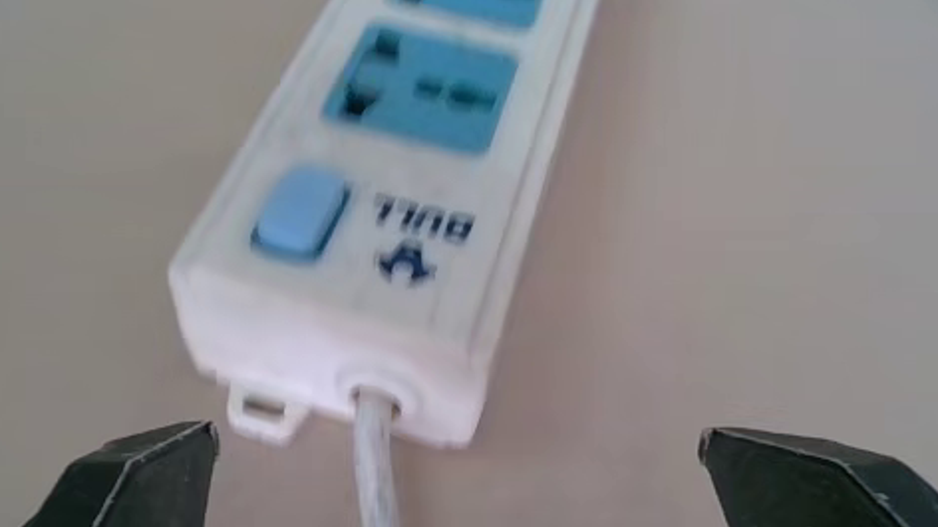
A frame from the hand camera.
Would a gripper entering from the left border of the photo reach the blue switch sooner than one entering from the right border?

yes

If this photo were rotated 180 degrees, which side would the blue switch be on, left or right?

right

